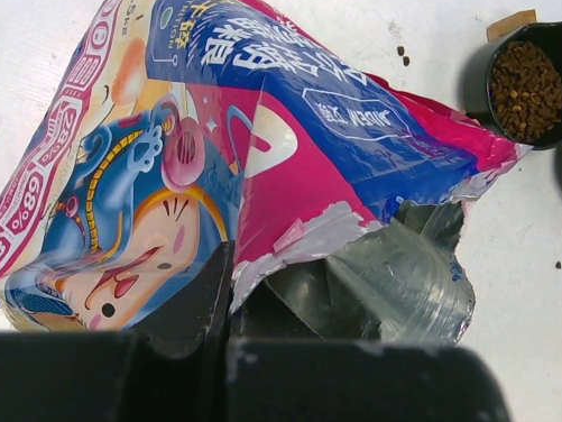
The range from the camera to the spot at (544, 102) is 466 millimeters.
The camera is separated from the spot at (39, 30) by 377 millimeters.
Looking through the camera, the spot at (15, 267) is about 237 millimeters away.
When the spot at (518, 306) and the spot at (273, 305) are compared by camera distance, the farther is the spot at (518, 306).
